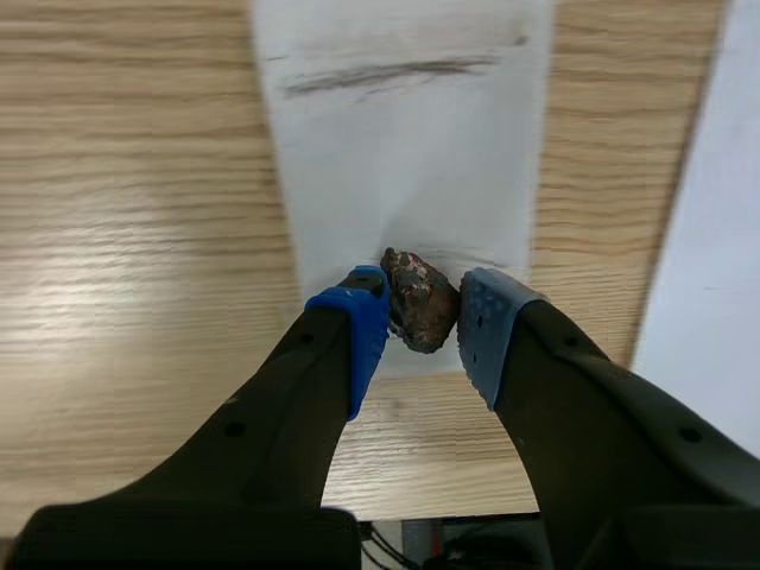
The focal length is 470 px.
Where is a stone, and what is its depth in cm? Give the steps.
Pixel: (418, 301)
Endpoints: (389, 304), (459, 293)
Apparent size = √((459 - 389)² + (304 - 293)²) = 71 px
True size ≈ 2.0 cm
Depth = focal length · true size / apparent size = 470 · 2.0 / 71 = 13.2 cm
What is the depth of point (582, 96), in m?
0.11
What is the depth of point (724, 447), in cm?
7.1
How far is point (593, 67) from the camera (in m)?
0.11
